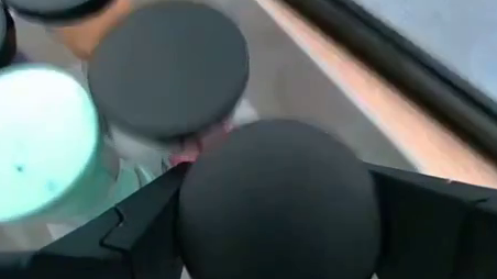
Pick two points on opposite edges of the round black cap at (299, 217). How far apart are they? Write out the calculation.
True size ~ 4.4 cm
Edge pixels: (178, 216), (378, 219)
Apparent size = sqrt((378 - 178)**2 + (219 - 216)**2) = 200 px
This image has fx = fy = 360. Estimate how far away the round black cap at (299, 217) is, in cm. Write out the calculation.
Depth = focal length * true size / apparent size = 360 * 4.4 / 200 = 7.9 cm
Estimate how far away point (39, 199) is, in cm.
9.1
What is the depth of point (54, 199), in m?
0.09
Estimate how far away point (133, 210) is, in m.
0.07
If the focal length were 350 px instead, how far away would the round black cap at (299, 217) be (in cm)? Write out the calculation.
Depth = focal length * true size / apparent size = 350 * 4.4 / 200 = 7.7 cm
